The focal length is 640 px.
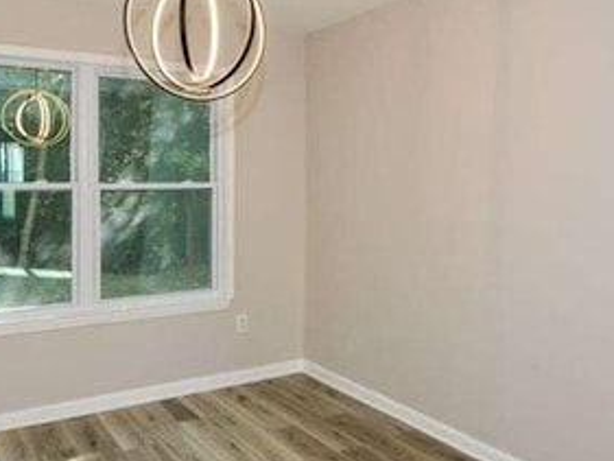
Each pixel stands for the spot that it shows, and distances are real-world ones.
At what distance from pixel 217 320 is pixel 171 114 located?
4.53ft

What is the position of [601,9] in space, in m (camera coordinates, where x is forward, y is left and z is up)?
(2.53, -1.21, 0.91)

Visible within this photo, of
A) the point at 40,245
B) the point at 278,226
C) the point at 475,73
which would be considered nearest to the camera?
the point at 475,73

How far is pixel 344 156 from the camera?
4116 millimetres

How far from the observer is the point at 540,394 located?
2.89 metres

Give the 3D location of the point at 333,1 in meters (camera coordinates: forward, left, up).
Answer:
(3.64, -0.15, 1.35)

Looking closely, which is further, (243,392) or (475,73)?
(243,392)

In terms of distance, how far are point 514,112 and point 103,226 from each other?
2472mm

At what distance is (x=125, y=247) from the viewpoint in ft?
13.1

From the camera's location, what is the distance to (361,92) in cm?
393

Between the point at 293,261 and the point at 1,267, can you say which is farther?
the point at 293,261

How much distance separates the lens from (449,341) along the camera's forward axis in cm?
338

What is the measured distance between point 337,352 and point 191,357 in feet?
3.14

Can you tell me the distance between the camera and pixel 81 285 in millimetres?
3829

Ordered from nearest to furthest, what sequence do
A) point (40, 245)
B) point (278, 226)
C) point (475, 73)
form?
point (475, 73), point (40, 245), point (278, 226)

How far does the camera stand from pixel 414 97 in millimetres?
3522

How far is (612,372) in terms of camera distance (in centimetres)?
258

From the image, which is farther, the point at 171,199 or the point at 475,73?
the point at 171,199

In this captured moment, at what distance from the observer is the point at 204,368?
4218 millimetres

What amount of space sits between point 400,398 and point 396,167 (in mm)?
1344

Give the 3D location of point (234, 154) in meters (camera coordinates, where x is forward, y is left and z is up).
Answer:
(4.24, 0.48, 0.52)

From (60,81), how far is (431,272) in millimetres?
2401

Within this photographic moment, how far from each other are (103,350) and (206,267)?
836 millimetres
